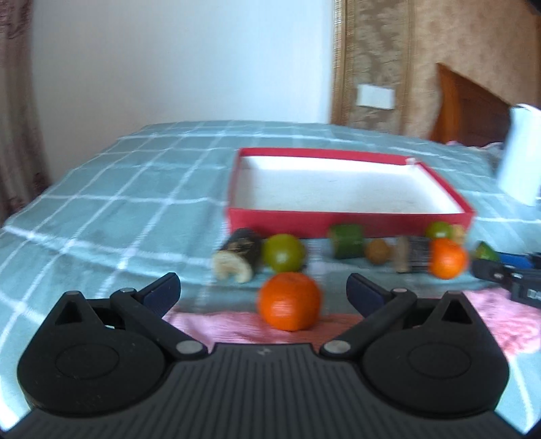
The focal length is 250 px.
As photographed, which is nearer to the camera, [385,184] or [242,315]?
[242,315]

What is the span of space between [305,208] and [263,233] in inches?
3.03

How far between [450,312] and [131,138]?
0.704 metres

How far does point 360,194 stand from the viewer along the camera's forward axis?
1.099 feet

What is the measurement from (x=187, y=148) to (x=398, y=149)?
499 mm

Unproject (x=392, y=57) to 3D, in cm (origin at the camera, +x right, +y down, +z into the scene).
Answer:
(53.8, -65.0, 79.5)

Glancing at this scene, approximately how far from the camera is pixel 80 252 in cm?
21.5

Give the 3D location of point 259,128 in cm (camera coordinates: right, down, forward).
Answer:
(-1.0, -22.4, 63.7)

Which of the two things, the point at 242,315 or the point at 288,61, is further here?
the point at 288,61

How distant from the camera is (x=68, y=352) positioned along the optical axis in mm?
45

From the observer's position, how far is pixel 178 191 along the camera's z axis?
0.333 m

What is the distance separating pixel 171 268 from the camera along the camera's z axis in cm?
20.8

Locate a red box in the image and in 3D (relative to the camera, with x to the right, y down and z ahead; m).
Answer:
[315,223], at (0.050, 0.010, 0.236)

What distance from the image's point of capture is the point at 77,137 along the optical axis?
79.0cm

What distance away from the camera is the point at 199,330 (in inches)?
5.76

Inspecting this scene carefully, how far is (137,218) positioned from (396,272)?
0.938 feet

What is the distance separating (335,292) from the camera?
19.1 centimetres

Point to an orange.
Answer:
(288, 302)

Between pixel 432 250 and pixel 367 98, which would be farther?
pixel 367 98
